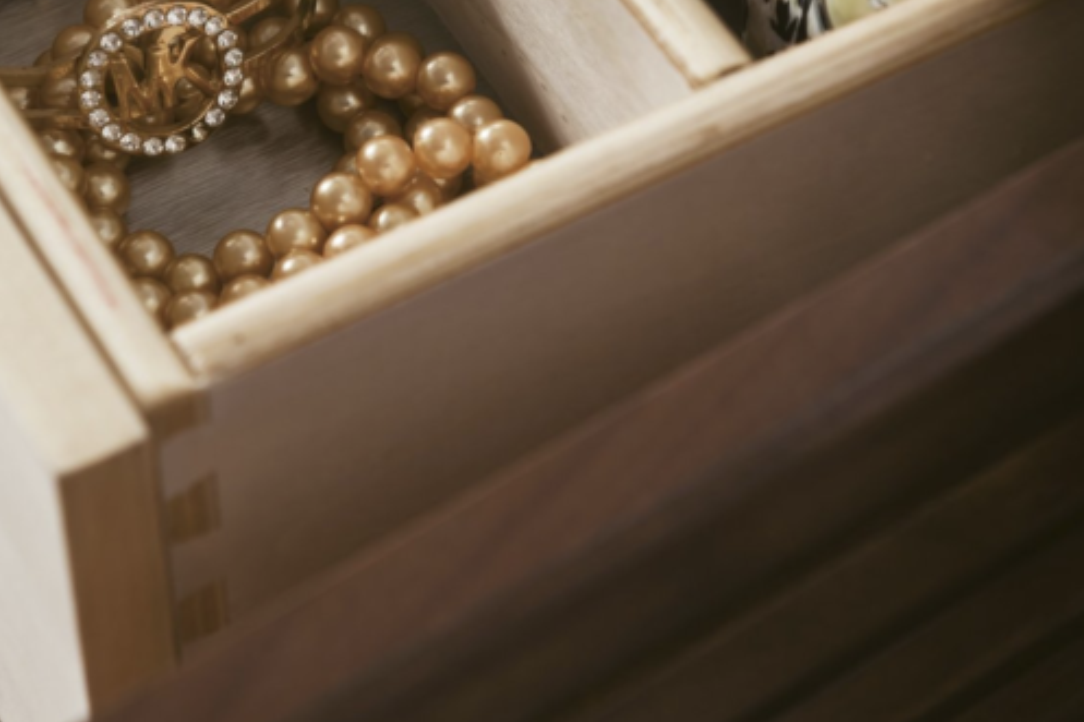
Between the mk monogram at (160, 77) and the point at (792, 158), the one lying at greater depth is the mk monogram at (160, 77).
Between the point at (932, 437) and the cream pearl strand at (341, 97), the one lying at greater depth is the cream pearl strand at (341, 97).
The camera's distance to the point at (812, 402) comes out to three hundred eighty millimetres.
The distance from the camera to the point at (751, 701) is three hundred ninety-three millimetres.
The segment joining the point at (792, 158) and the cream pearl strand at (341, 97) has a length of one hundred fifteen millimetres.
